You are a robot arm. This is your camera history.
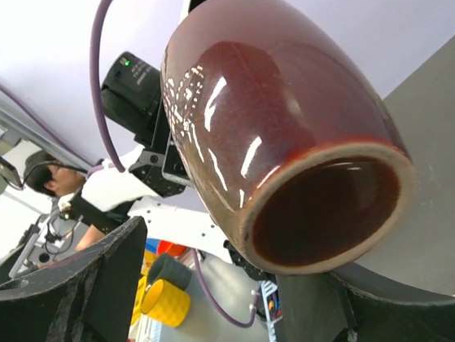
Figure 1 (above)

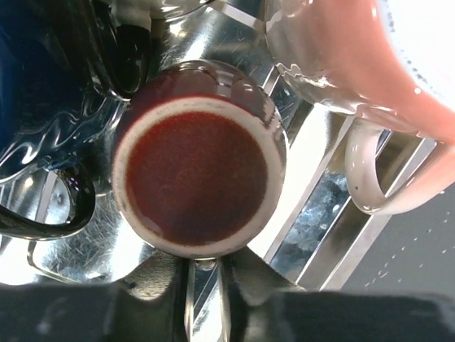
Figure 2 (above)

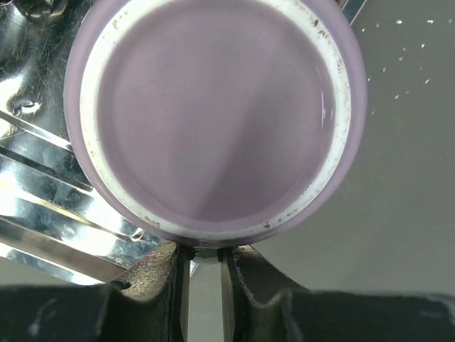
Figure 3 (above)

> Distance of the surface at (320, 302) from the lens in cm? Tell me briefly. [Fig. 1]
Roughly 7.9 centimetres from the viewpoint.
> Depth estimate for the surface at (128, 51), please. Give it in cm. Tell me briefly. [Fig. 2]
The camera is 12.5 centimetres from the surface at (128, 51).
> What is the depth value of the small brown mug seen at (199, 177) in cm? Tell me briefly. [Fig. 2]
It's about 8.2 centimetres away.
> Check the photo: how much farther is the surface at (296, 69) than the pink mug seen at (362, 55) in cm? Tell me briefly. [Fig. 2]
Around 4.8 centimetres deeper.
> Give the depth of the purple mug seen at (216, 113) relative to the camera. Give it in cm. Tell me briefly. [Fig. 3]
8.6 centimetres.
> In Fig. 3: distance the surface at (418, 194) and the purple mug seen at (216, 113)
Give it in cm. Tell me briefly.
17.4 centimetres
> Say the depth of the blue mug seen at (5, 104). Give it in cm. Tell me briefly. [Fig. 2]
Depth: 7.9 centimetres.
